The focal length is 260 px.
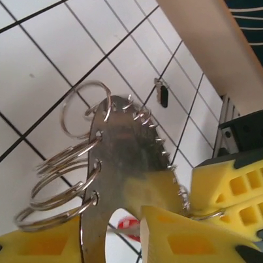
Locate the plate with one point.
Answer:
(129, 162)

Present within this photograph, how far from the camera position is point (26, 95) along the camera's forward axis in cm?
27.2

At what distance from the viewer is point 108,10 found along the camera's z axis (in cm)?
44.1

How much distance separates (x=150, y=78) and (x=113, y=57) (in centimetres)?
9.2

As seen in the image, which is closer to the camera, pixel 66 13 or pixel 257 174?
pixel 257 174

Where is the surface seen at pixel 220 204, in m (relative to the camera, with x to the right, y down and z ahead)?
(0.053, 0.043, 0.159)

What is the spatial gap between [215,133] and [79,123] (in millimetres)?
382

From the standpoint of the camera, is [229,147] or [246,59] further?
[246,59]

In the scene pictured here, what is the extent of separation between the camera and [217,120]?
0.64m

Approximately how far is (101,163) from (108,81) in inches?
11.62

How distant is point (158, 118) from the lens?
1.470 ft

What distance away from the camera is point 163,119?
1.507 feet

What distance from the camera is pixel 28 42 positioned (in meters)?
0.30

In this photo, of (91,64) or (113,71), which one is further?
(113,71)

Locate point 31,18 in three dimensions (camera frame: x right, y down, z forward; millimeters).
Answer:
(-125, -141, 309)

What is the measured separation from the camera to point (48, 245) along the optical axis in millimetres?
72

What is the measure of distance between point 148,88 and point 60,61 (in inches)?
7.05

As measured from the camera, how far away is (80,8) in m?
0.39
